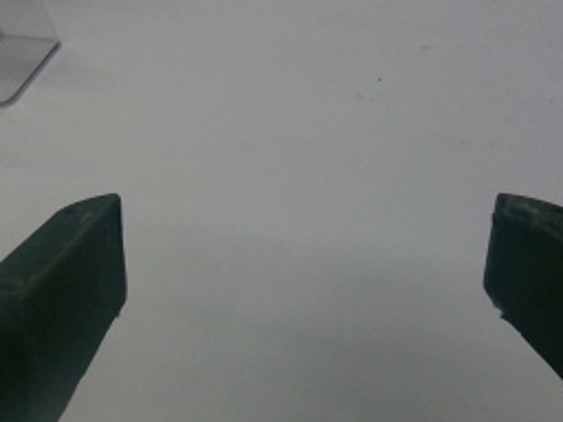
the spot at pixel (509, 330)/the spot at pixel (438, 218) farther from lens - The spot at pixel (438, 218).
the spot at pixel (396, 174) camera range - 7.8 inches.
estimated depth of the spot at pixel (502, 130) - 8.2 inches.
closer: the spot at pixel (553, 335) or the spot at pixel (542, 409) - The spot at pixel (553, 335).
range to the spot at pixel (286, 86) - 9.2 inches.
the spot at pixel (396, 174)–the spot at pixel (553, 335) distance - 4.7 inches.
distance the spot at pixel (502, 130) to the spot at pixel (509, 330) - 3.6 inches.
